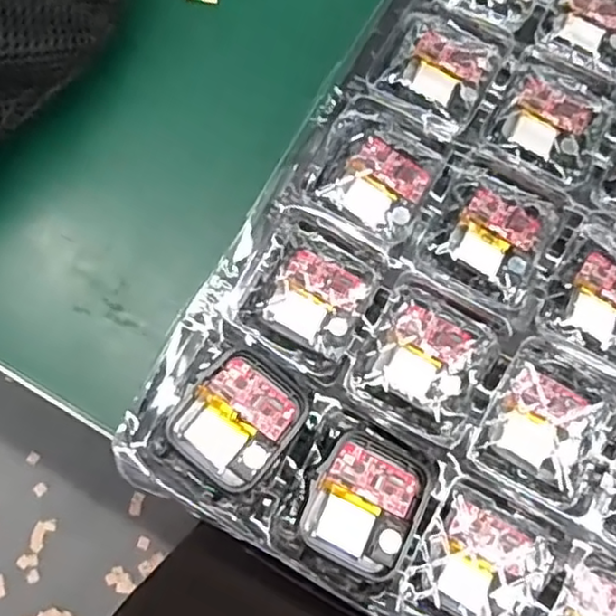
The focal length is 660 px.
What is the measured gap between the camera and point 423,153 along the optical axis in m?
0.264

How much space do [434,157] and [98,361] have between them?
0.522ft

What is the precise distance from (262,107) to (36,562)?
2.622 ft

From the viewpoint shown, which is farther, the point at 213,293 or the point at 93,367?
the point at 93,367

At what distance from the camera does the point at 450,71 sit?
0.282 m

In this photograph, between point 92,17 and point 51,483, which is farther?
point 51,483

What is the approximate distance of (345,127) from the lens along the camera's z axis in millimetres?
264

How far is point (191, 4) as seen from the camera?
309 millimetres

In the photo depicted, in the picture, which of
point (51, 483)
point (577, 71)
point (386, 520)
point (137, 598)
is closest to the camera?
point (386, 520)

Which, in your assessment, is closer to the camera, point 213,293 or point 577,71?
point 213,293

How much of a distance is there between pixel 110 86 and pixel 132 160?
0.033m

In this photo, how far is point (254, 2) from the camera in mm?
320

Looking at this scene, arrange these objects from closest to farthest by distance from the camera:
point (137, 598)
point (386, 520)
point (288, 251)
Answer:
point (386, 520)
point (288, 251)
point (137, 598)

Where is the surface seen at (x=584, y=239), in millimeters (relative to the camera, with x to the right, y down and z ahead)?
(106, -26, 257)

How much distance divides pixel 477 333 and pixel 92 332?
0.154 meters

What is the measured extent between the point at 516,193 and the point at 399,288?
6.2 centimetres

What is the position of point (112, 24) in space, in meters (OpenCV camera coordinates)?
(-0.082, -0.119, 0.279)

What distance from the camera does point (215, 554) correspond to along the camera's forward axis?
0.366 m

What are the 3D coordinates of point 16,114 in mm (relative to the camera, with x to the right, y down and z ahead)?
(-118, -78, 265)

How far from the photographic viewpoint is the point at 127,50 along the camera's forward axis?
0.957ft

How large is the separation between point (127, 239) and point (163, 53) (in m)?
0.088

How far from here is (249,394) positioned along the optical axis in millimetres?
226

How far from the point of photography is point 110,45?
28.6cm
